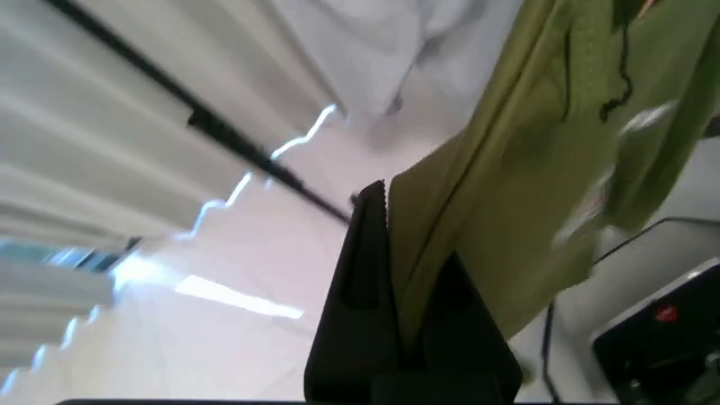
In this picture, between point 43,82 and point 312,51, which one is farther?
point 43,82

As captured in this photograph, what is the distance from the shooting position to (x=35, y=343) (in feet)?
5.06

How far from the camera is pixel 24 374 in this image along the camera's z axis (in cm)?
164.0

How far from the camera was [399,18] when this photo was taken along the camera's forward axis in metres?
0.59

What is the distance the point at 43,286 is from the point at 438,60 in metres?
1.61

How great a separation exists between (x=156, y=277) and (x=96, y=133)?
2.209 feet

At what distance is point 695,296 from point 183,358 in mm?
1442

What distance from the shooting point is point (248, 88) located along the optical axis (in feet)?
4.02

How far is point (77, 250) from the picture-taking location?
56.28 inches

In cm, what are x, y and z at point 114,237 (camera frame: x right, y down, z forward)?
(-100.8, 13.8, 150.0)

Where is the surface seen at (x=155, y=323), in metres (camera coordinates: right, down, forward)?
(-0.794, 0.467, 1.427)

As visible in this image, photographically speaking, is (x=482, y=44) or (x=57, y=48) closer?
(x=482, y=44)

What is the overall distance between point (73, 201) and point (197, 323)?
23.39 inches

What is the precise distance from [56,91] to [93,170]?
0.953ft

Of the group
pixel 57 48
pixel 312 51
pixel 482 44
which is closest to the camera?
pixel 482 44

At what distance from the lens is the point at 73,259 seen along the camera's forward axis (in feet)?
4.95

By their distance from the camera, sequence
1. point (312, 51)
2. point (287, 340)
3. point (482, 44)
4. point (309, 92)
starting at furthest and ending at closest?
1. point (309, 92)
2. point (287, 340)
3. point (312, 51)
4. point (482, 44)

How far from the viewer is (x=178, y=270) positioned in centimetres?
148.3

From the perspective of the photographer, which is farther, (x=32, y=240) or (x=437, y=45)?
(x=32, y=240)

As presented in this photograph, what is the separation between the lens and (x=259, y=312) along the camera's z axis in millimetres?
1254

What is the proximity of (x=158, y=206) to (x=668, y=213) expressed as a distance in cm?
151.9

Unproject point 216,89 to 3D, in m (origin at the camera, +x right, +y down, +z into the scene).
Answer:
(-0.458, -0.374, 1.180)

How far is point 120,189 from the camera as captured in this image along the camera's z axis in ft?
4.15
